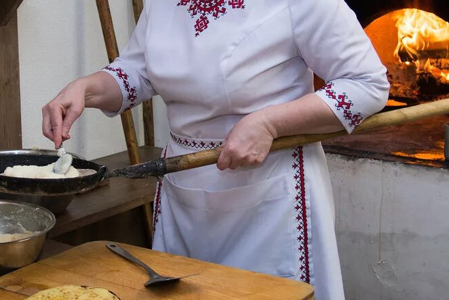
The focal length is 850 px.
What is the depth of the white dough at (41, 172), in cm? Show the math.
Endpoints: (4, 171), (79, 171)
Real size ≈ 18.9 cm
Size in the image = 79 - 4 = 75 px
Depth = focal length × real size / size in the image = 850 × 18.9 / 75 = 214.2 cm
